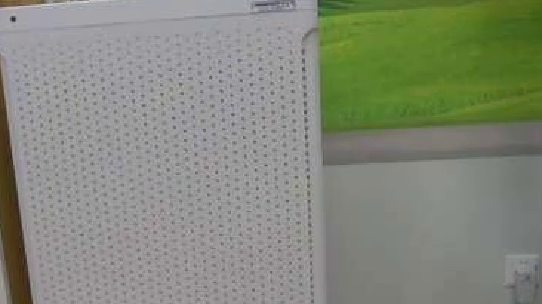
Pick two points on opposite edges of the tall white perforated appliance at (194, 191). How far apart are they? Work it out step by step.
Real size ≈ 53.2 cm
Opposite edges: (19, 197), (319, 187)
Size in pixels = sqrt((319 - 19)^2 + (197 - 187)^2) = 300 px
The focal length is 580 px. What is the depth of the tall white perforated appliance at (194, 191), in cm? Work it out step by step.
Depth = focal length * real size / size in pixels = 580 * 53.2 / 300 = 102.9 cm
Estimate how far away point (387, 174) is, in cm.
148.4
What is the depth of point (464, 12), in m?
1.385
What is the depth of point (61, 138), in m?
1.010
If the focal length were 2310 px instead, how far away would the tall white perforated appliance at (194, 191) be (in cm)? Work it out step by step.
Depth = focal length * real size / size in pixels = 2310 * 53.2 / 300 = 409.6 cm
